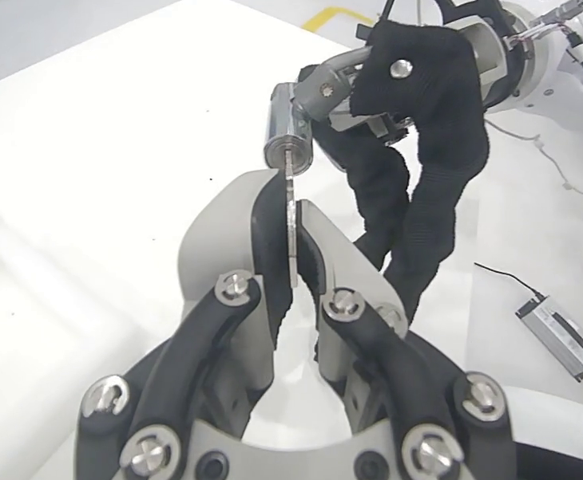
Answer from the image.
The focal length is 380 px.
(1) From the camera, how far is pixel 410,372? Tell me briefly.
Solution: Depth: 75 millimeters.
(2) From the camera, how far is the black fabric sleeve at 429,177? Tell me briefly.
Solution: Depth: 160 millimeters.
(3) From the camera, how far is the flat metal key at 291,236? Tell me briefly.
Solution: Depth: 125 millimeters.
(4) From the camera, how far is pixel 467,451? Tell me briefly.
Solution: Depth: 68 millimeters.
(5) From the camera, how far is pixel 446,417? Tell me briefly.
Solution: Depth: 69 millimeters.
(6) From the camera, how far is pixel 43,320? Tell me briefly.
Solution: Depth: 269 millimeters.
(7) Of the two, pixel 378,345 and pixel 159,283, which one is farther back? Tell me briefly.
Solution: I'd go with pixel 159,283.
